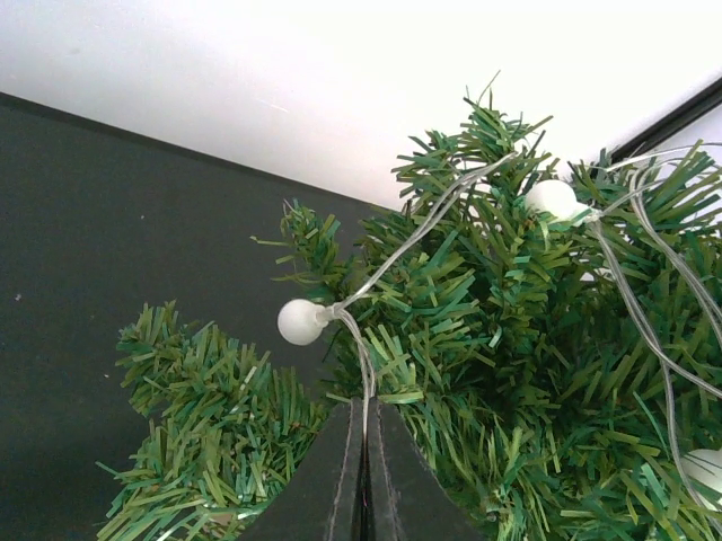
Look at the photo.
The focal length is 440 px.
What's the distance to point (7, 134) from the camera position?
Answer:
~0.366 m
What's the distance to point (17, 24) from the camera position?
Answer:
~0.367 m
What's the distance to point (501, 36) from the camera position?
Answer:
~0.508 m
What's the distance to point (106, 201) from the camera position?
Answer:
~0.394 m
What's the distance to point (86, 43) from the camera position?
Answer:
~0.393 m
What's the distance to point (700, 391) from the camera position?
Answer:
~0.120 m
